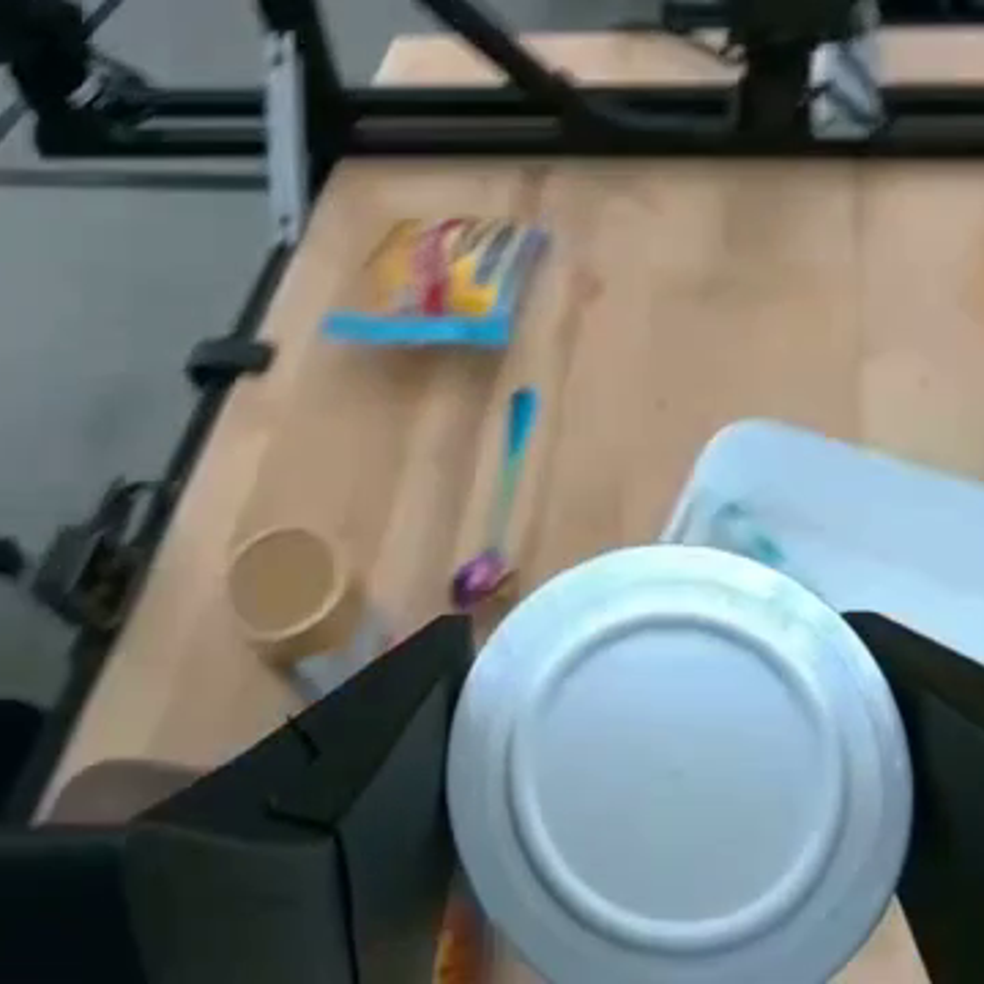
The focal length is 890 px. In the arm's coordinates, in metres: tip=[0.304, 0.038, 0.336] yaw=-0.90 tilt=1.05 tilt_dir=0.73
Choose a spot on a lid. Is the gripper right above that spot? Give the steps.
Lid: pixel (681, 753)
Going straight down, the gripper lands at: (652, 647)
Error right in the image ≈ 0.002 m
Error up in the image ≈ -0.020 m
Image right, in the arm's axes = (cos(yaw), sin(yaw)) = (cos(-0.90), sin(-0.90)) = (0.622, -0.783)
Image up, in the arm's axes = (-sin(yaw), cos(yaw)) = (0.783, 0.622)
Move = error right × image right + error up × image up = 0.002 × (0.622, -0.783) + (-0.020) × (0.783, 0.622) = (-0.014, -0.014) m
Target = tip + move = (0.304, 0.038) + (-0.014, -0.014) = (0.290, 0.024) m
Distance to move = √((-0.014)² + (-0.014)²) = 0.01980 m
Lined up (within 0.02 m)? 0.01980 < 0.02, so yes
